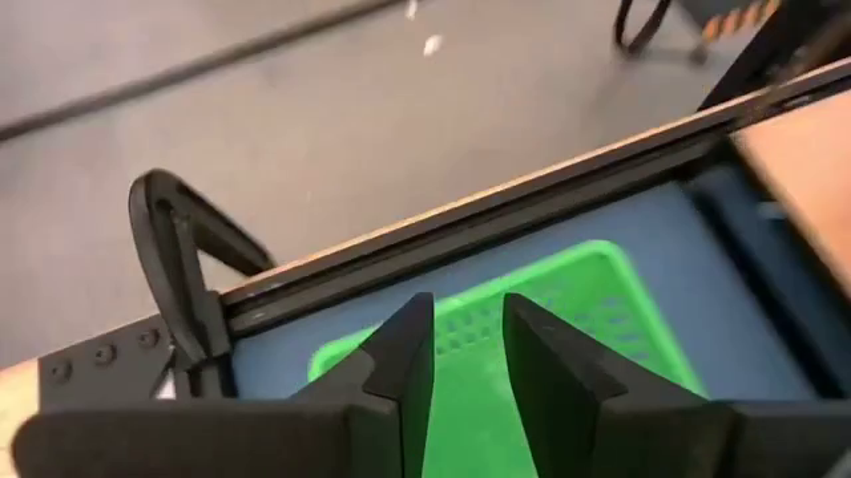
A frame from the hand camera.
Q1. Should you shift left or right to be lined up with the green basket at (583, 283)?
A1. Right

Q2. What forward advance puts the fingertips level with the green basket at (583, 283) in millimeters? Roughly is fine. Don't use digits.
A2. Sixty millimetres

